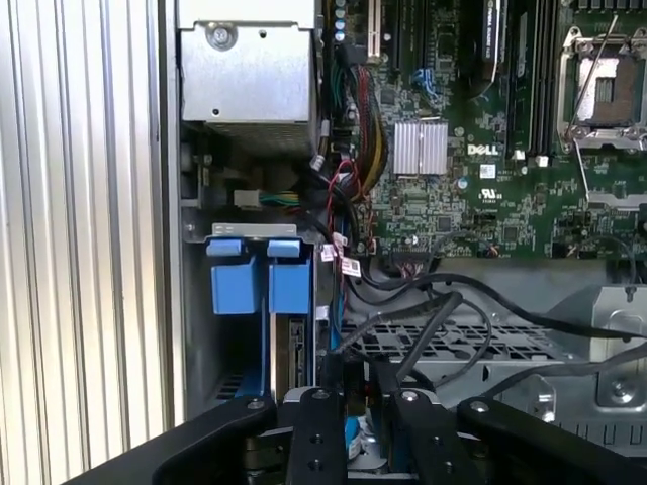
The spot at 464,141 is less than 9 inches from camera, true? no
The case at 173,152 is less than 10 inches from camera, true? yes
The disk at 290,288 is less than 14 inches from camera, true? yes
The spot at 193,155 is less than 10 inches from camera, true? yes
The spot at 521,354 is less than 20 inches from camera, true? yes
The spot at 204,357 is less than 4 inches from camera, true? no
